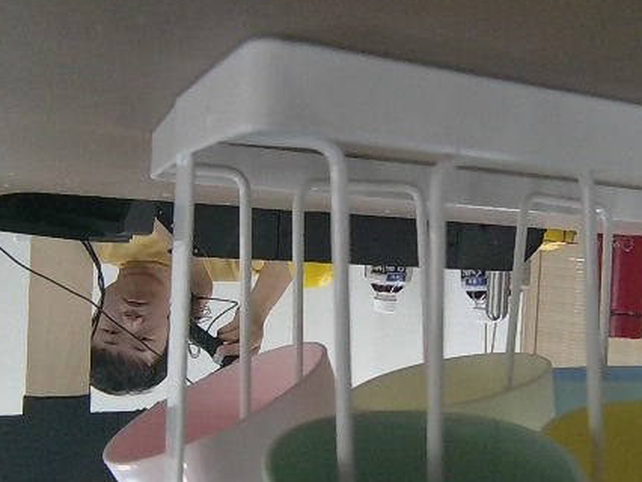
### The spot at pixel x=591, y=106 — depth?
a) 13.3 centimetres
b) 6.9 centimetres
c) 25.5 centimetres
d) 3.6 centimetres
a)

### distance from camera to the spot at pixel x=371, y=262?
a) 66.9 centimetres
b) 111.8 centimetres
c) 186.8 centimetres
a)

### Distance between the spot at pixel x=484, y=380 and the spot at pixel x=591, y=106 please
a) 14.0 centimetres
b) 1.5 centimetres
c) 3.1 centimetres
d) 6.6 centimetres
a)

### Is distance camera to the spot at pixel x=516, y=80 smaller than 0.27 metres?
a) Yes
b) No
a)

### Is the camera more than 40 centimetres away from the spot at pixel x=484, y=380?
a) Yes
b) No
b)

